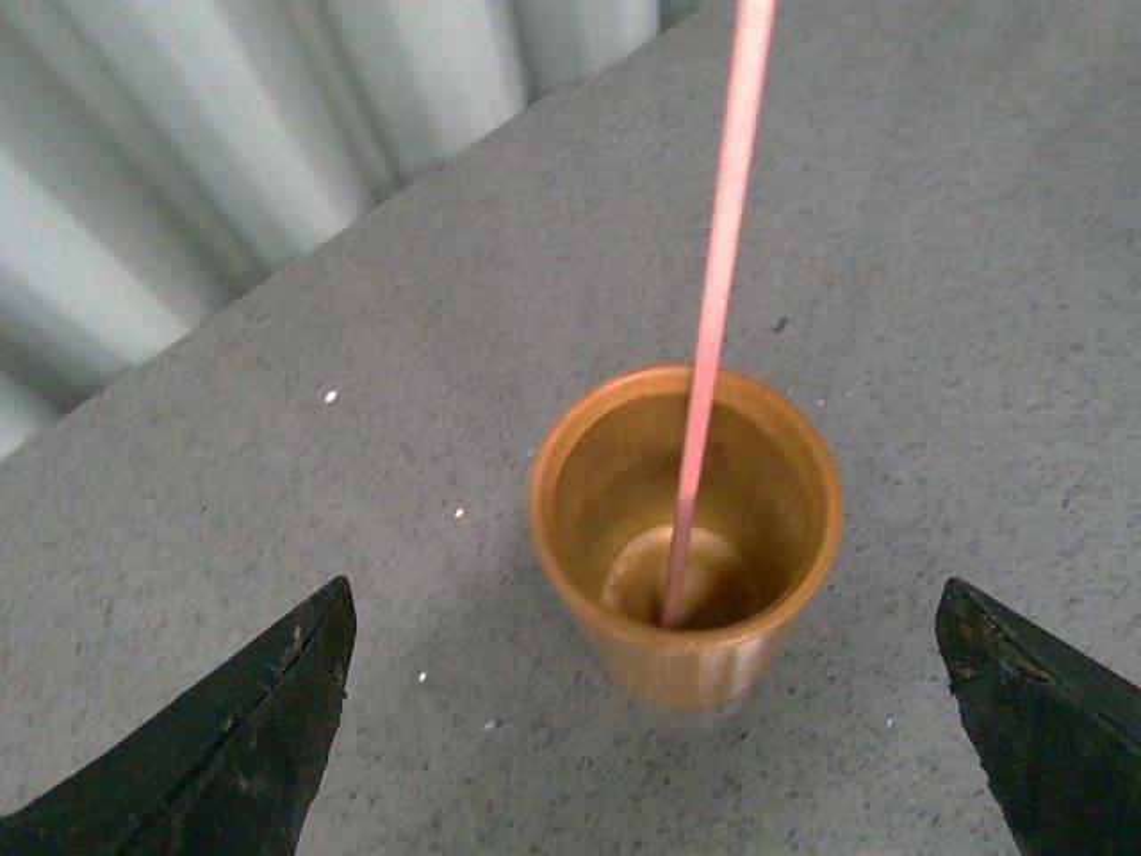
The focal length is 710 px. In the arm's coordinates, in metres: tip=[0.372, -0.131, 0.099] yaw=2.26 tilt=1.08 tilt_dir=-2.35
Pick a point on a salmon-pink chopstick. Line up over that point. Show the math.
Salmon-pink chopstick: at (738, 152)
Going straight down, the gripper lands at: (688, 764)
Offset right in the image ≈ 0.028 m
Offset up in the image ≈ 0.111 m
Image right, in the arm's axes = (cos(yaw), sin(yaw)) = (cos(2.26), sin(2.26)) = (-0.636, 0.772)
Image up, in the arm's axes = (-sin(yaw), cos(yaw)) = (-0.772, -0.636)
Move = offset right × image right + offset up × image up = 0.028 × (-0.636, 0.772) + 0.111 × (-0.772, -0.636) = (-0.104, -0.049) m
Target = tip + move = (0.372, -0.131) + (-0.104, -0.049) = (0.268, -0.180) m
Length of the move = √((-0.104)² + (-0.049)²) = 0.115 m
Lined up already (within 0.02 m)? 0.115 ≥ 0.02, so no
